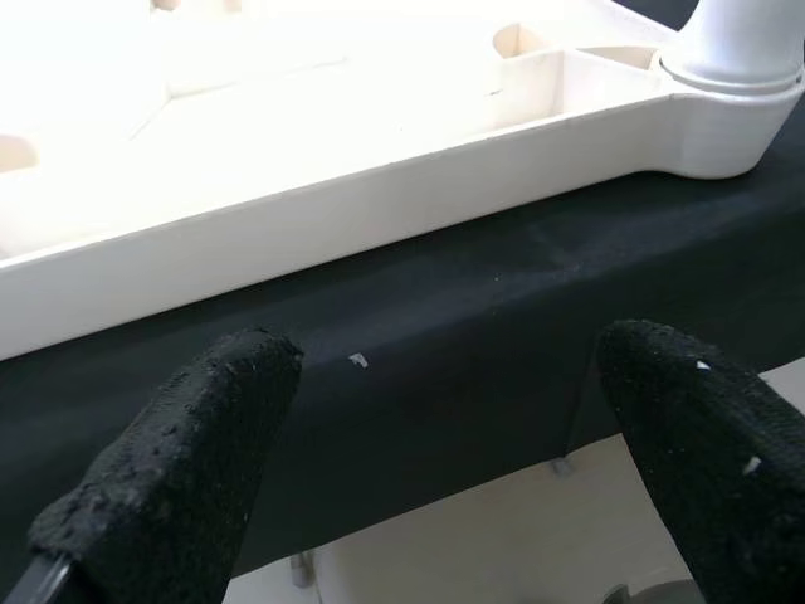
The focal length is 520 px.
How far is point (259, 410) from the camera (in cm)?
8.3
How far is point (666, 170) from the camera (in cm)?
21.4
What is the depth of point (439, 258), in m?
0.194
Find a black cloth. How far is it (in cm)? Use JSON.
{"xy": [473, 320], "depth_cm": 17.5}
